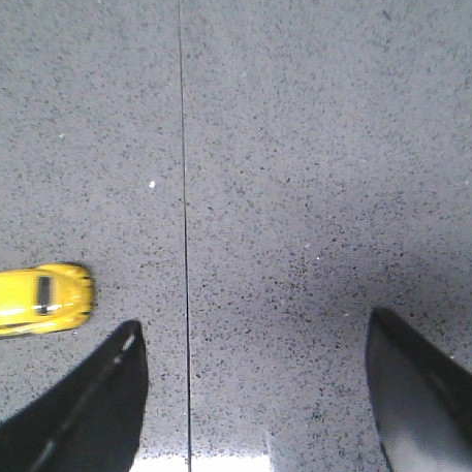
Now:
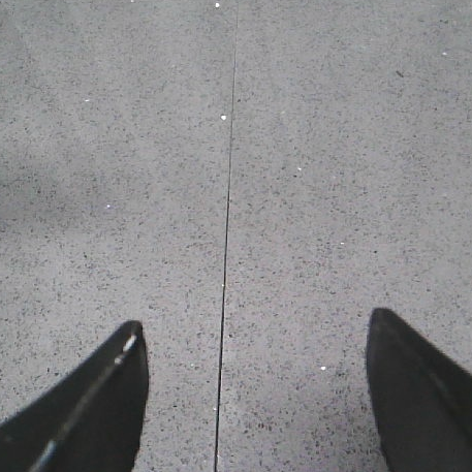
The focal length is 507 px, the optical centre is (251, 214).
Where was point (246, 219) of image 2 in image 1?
[206, 228]
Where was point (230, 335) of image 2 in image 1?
[197, 375]
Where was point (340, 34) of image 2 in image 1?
out of view
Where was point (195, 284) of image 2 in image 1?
[153, 314]
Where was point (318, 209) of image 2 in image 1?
[290, 212]
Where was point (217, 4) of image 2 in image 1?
out of view
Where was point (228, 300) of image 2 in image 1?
[192, 332]
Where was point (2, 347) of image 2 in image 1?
out of view
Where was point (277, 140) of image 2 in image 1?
[238, 117]
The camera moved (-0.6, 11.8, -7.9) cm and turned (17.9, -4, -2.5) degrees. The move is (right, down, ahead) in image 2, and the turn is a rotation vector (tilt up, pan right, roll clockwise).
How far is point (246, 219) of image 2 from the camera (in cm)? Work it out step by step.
Match in image 1: (206, 228)
Lens distortion: small
Corrected for the turn = (206, 228) rotated by (-17.9, 4, 2.5) degrees = (236, 392)
Parallax in y = 392 - 219 = 173 px
Pixels from centre = 392 - 214 = 178 px
Depth = (focal length * move down - pixels from centre * move ahead) / parallax = (507 * 11.8 - 178 * (-7.9)) / 173 = (5982.6 - (-1406.2)) / 173 = 7388.8 / 173 = 42.7 cm
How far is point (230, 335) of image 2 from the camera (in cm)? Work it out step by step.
Match in image 1: (197, 375)
Lens distortion: small
Corrected for the turn = (197, 375) rotated by (-17.9, 4, 2.5) degrees = (215, 572)
Parallax in y = 572 - 335 = 237 px
Pixels from centre = 572 - 214 = 358 px
Depth = (focal length * move down - pixels from centre * move ahead) / parallax = (507 * 11.8 - 358 * (-7.9)) / 237 = (5982.6 - (-2828.2)) / 237 = 8810.8 / 237 = 37.2 cm
